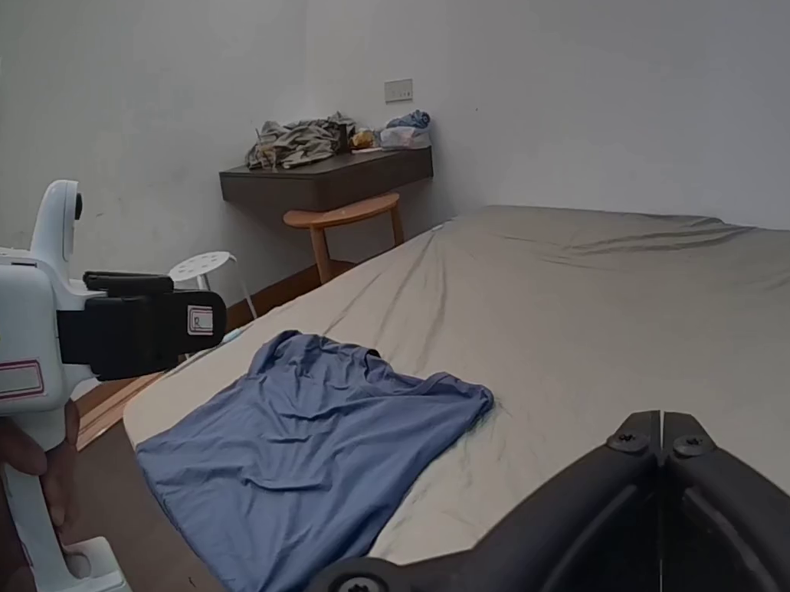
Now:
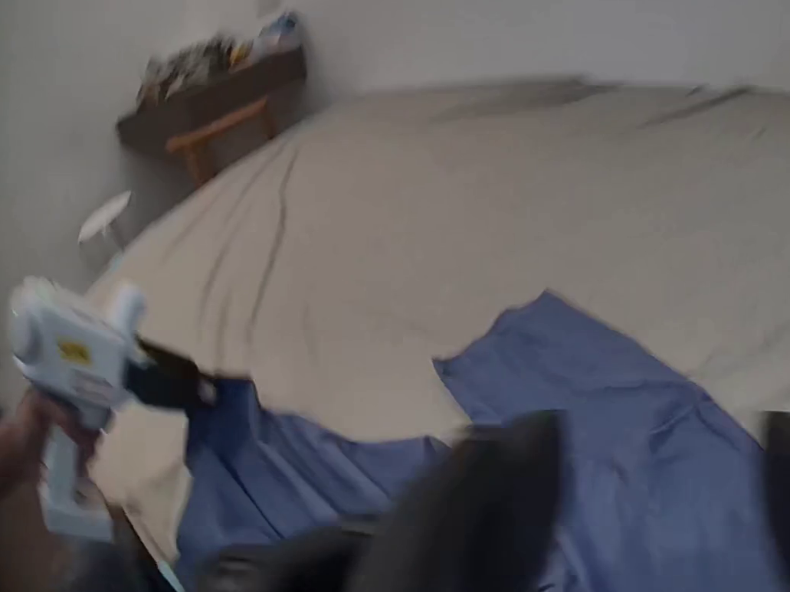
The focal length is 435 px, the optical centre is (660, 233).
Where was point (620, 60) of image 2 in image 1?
[753, 203]
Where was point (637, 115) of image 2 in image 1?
[783, 264]
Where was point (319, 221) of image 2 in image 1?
[510, 352]
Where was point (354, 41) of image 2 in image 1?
[486, 152]
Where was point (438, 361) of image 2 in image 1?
hidden
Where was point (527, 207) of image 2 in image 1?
[728, 361]
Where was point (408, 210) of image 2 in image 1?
[609, 353]
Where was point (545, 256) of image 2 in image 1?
[766, 411]
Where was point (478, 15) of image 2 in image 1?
[619, 148]
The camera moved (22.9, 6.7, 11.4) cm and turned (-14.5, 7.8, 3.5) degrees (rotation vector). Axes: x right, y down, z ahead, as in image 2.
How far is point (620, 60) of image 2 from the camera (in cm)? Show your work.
Same point in image 1: (753, 203)
Lens distortion: too large to triangulate
Depth by eye: about 131.1 cm
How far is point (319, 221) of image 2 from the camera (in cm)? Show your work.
Same point in image 1: (510, 352)
Lens distortion: too large to triangulate
Depth by eye: about 59.8 cm
